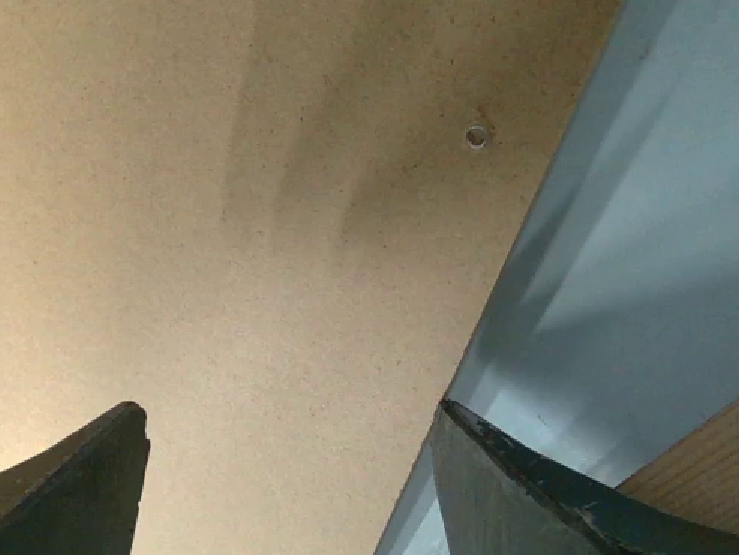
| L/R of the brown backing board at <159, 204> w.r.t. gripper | Left. |
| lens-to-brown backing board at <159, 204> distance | 171 mm. |
